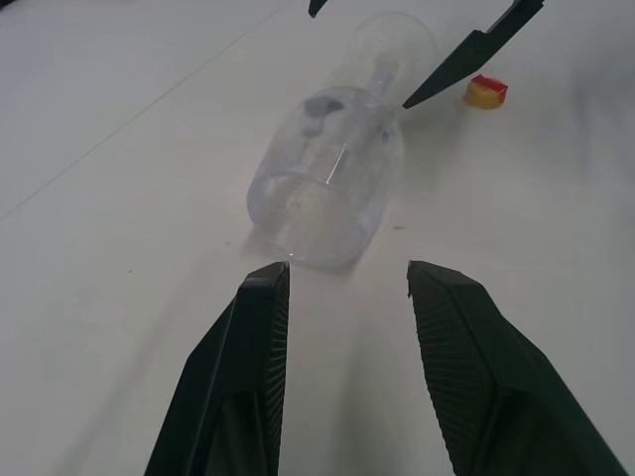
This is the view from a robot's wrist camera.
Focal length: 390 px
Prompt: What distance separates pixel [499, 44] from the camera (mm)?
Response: 179 millimeters

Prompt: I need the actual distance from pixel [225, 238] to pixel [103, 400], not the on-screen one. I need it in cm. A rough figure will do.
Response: 9 centimeters

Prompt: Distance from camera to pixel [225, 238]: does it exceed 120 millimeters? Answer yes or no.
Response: yes

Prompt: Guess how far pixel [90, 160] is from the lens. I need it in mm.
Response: 263 millimeters

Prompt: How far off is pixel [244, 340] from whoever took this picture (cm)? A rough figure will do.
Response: 7 centimeters

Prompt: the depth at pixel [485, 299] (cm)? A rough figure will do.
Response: 7 centimeters

